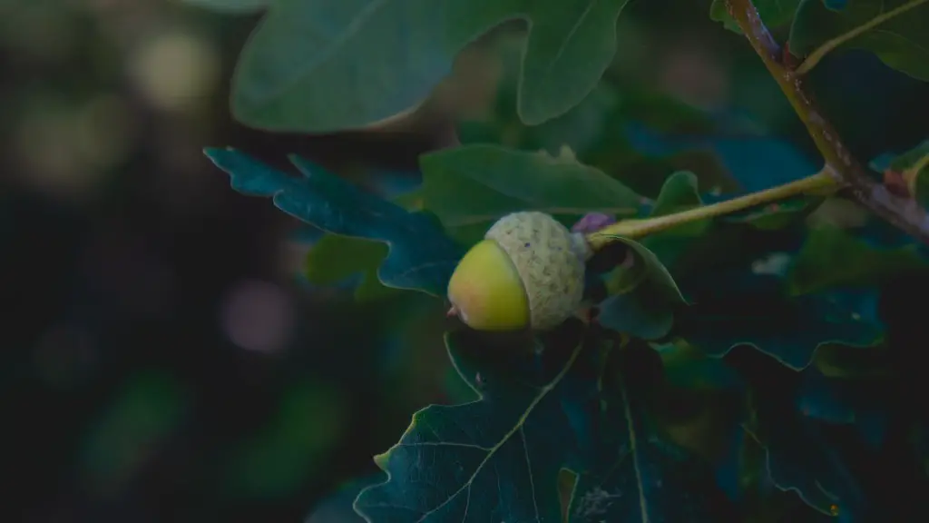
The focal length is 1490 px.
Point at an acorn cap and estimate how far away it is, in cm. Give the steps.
Pixel: (544, 263)
Edge pixels: (520, 212), (568, 318)
Apparent span = sqrt((568 - 520)^2 + (318 - 212)^2) = 116 px
Physical span ≈ 1.8 cm
Distance from the camera = focal length * physical span / apparent span = 1490 * 1.8 / 116 = 23.1 cm
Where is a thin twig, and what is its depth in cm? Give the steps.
Pixel: (708, 211)
Edge pixels: (588, 240), (834, 179)
Apparent span = sqrt((834 - 588)^2 + (240 - 179)^2) = 253 px
Physical span ≈ 4.0 cm
Distance from the camera = focal length * physical span / apparent span = 1490 * 4.0 / 253 = 23.6 cm
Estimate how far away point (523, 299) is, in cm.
23.6
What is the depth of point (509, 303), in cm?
23.5
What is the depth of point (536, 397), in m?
0.236
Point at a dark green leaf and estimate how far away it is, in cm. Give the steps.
Pixel: (352, 218)
Edge pixels: (207, 149), (453, 268)
Apparent span = sqrt((453 - 207)^2 + (268 - 149)^2) = 273 px
Physical span ≈ 4.4 cm
Distance from the camera = focal length * physical span / apparent span = 1490 * 4.4 / 273 = 24.0 cm
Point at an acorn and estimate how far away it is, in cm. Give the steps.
Pixel: (520, 274)
Edge pixels: (450, 310), (587, 245)
Apparent span = sqrt((587 - 450)^2 + (310 - 245)^2) = 152 px
Physical span ≈ 2.4 cm
Distance from the camera = focal length * physical span / apparent span = 1490 * 2.4 / 152 = 23.5 cm
